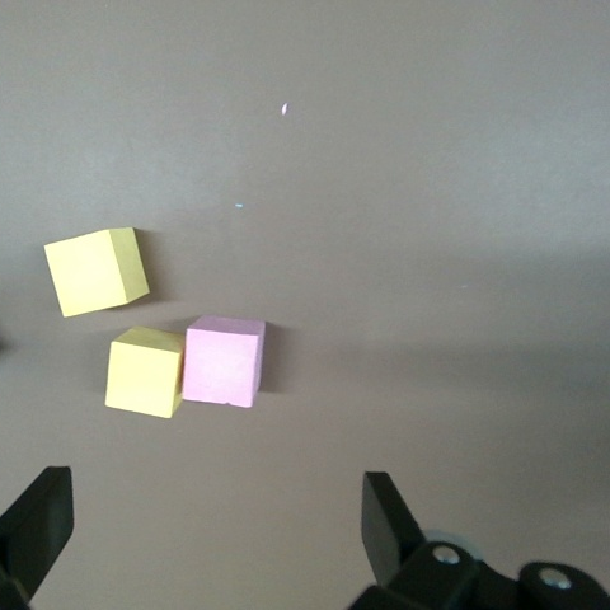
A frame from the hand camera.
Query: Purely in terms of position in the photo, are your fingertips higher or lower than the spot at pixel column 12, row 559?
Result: In the photo, the fingertips appear higher than the spot at pixel column 12, row 559.
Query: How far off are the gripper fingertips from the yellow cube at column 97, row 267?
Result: Distance from the fingertips to the yellow cube at column 97, row 267: 291 mm.
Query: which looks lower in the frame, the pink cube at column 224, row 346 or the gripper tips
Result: The gripper tips are lower in the frame.
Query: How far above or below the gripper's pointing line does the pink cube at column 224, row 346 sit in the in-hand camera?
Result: In the end effector frame, the vertical misalignment between the approach axis and the pink cube at column 224, row 346 is 11 mm up.
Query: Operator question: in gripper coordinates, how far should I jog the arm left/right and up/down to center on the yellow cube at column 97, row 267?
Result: In the gripper's frame, pointing the fingers straight at the yellow cube at column 97, row 267 calls for a shift of 117 mm left and 76 mm up.
